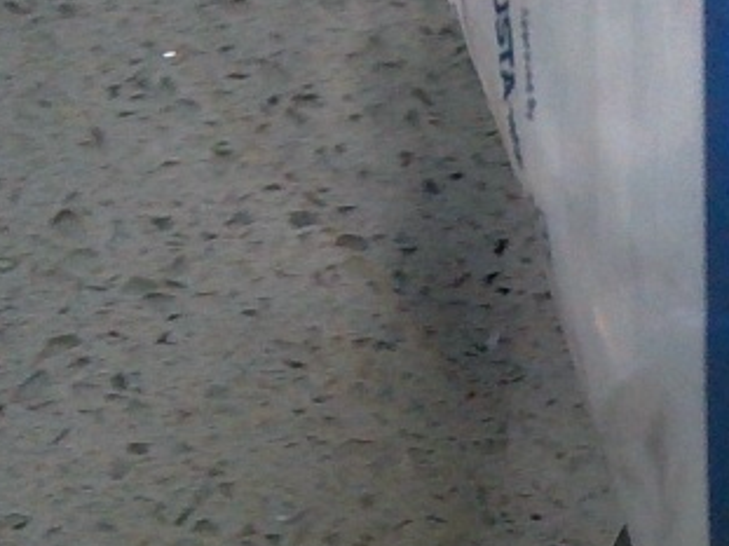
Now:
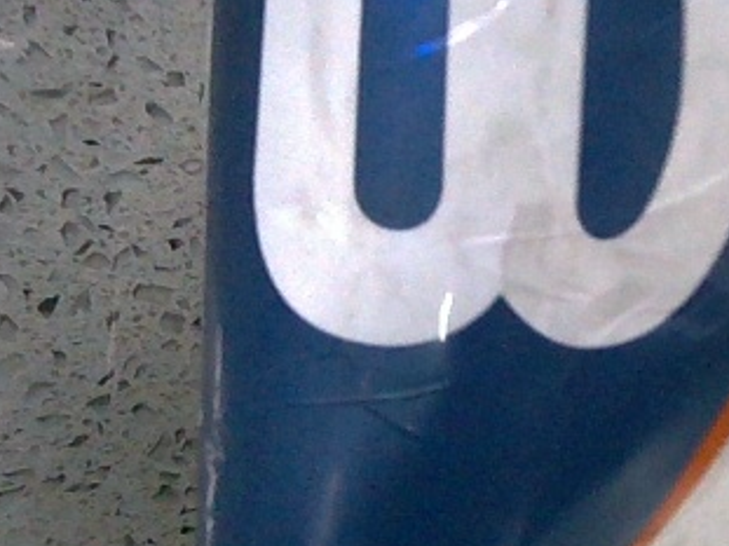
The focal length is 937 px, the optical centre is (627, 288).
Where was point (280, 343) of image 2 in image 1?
moved
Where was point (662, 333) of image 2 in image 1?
moved
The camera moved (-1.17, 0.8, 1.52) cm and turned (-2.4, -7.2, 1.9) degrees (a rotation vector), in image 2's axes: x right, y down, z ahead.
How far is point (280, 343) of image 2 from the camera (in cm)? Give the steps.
Same point in image 1: it moved, so can't triangulate
Estimated depth ≈ 6.1 cm
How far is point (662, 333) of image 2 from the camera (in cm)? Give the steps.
Same point in image 1: it moved, so can't triangulate
Estimated depth ≈ 6.5 cm
